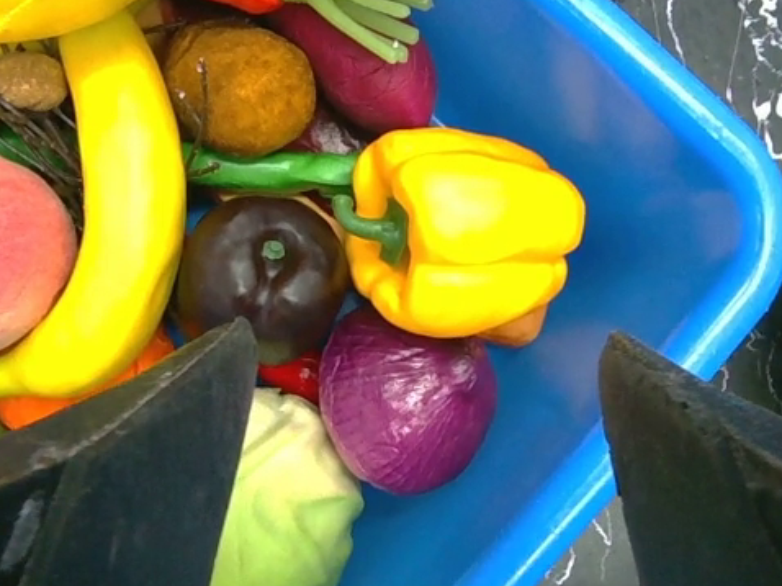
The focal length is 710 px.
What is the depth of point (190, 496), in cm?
11.2
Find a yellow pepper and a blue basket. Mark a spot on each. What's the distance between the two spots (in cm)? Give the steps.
Yellow pepper: at (467, 223), depth ≈ 23.5 cm
Blue basket: at (563, 82), depth ≈ 24.3 cm
Gap across the image ≈ 5.9 cm
Depth gap = 24.3 − 23.5 = 0.8 cm
Distance = √(gap across the image² + depth gap²) = √(5.9² + 0.8²) = 6.0 cm
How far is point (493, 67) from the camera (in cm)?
26.5
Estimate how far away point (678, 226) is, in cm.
25.2
